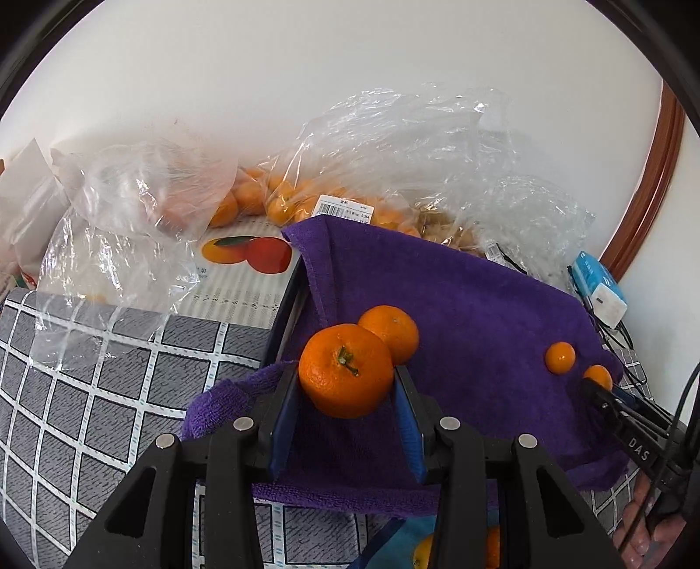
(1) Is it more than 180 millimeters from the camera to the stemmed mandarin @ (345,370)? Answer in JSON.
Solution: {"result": false}
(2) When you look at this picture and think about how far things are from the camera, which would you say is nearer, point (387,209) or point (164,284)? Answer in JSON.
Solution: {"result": "point (164,284)"}
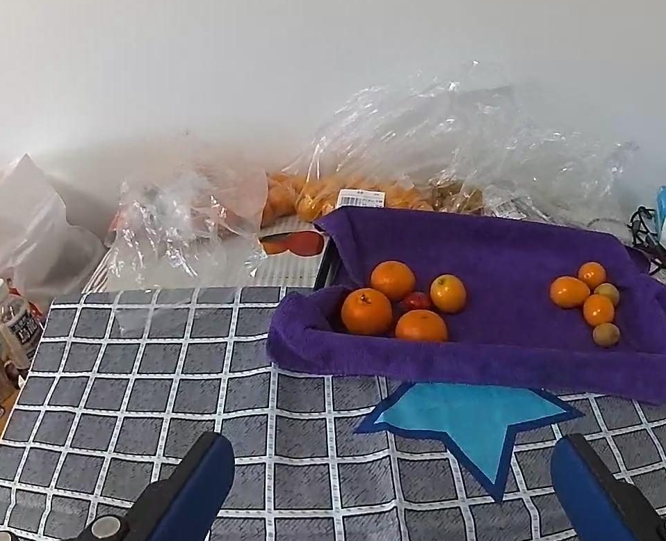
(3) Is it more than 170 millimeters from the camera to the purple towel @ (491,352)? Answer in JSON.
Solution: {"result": true}
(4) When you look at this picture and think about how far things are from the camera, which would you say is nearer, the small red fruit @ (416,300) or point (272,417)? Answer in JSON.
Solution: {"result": "point (272,417)"}
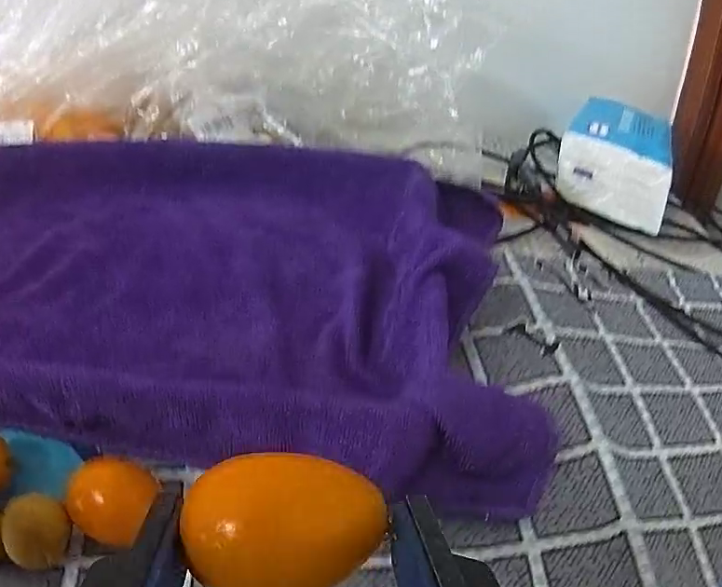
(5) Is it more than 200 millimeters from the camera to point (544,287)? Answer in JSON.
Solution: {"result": true}
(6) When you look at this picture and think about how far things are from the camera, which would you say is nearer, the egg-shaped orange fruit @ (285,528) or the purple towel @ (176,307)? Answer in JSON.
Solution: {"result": "egg-shaped orange fruit"}
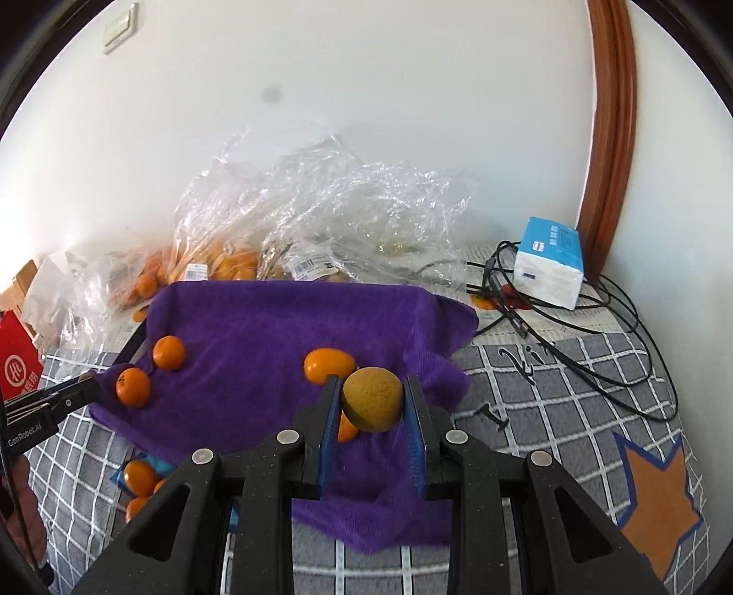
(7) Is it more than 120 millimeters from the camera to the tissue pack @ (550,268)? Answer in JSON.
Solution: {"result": true}
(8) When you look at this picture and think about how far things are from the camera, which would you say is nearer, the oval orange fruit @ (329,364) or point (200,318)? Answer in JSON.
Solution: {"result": "oval orange fruit @ (329,364)"}
